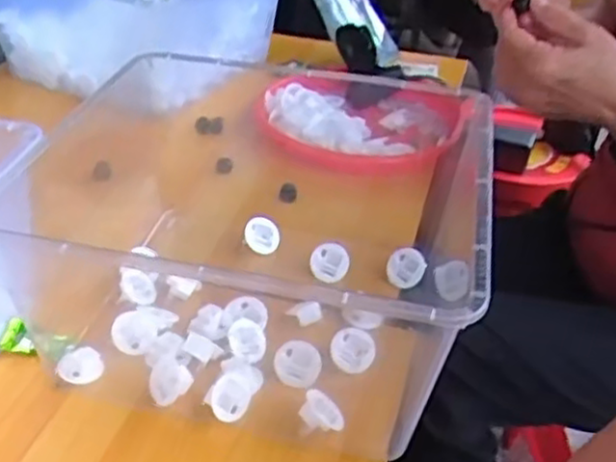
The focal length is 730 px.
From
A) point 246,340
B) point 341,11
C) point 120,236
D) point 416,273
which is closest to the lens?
point 246,340

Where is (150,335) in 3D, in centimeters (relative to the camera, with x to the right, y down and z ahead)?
(-11.4, 7.5, 51.5)

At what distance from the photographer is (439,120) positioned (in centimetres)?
83.3

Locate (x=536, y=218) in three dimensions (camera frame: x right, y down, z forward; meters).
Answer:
(0.230, -0.011, 0.760)

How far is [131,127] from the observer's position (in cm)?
77.9

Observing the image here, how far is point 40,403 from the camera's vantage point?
0.467 metres

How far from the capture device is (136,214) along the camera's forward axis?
2.223ft

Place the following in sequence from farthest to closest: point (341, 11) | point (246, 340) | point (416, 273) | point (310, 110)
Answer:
1. point (341, 11)
2. point (310, 110)
3. point (416, 273)
4. point (246, 340)

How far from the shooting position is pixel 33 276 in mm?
538

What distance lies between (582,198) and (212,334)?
16.33 inches

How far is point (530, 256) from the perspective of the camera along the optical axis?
0.766 meters

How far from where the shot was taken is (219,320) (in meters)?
0.538

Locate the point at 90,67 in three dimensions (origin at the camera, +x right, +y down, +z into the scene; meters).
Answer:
(-0.260, -0.193, 0.872)

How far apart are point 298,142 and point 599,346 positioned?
13.33 inches

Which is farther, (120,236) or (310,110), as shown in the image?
(310,110)

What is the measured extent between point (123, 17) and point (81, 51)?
8.1cm

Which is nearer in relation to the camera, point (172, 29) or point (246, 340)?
point (246, 340)

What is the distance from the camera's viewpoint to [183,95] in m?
0.818

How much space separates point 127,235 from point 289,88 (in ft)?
0.805

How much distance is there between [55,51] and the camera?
2.783ft

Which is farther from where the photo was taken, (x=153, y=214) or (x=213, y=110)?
(x=213, y=110)

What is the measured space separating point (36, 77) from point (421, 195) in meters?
0.465

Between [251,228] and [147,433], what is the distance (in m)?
0.216
